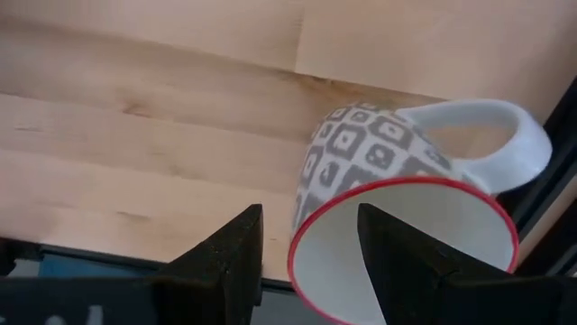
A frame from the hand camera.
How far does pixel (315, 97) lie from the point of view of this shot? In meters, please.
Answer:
0.183 meters.
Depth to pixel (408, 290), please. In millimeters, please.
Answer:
71 millimeters.
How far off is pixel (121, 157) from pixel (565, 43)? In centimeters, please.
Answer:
28.8 centimeters.
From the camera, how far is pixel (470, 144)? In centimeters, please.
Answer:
19.2 centimeters.
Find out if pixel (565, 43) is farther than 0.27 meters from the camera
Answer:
No.
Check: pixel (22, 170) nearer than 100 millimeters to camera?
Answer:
No.
